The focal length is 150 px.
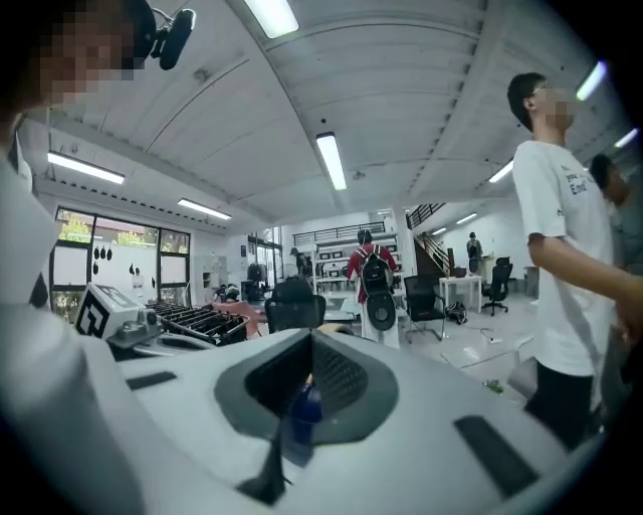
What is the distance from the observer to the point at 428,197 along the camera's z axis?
303.2cm

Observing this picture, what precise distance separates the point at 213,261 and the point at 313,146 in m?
3.903

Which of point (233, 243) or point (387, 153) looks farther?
point (233, 243)

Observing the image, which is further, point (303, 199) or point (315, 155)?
point (303, 199)

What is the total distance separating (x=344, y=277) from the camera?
10.675ft

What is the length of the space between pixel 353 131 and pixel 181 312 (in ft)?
9.159

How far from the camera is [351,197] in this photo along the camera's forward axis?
135.18 inches

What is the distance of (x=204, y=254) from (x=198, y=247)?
0.927 ft

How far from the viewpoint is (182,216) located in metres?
3.303

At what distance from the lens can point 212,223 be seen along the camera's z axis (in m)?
4.141

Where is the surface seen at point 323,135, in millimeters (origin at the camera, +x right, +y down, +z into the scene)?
(108, -1237, 1303)

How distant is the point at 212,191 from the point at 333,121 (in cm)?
234.2

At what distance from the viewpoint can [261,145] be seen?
168.1 centimetres

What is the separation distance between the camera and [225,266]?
4.266 metres

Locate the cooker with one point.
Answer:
(301, 408)

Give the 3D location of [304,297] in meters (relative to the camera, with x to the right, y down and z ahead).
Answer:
(-0.062, 0.331, 1.211)

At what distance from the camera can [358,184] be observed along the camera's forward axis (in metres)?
2.858

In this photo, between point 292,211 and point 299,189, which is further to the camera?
point 292,211
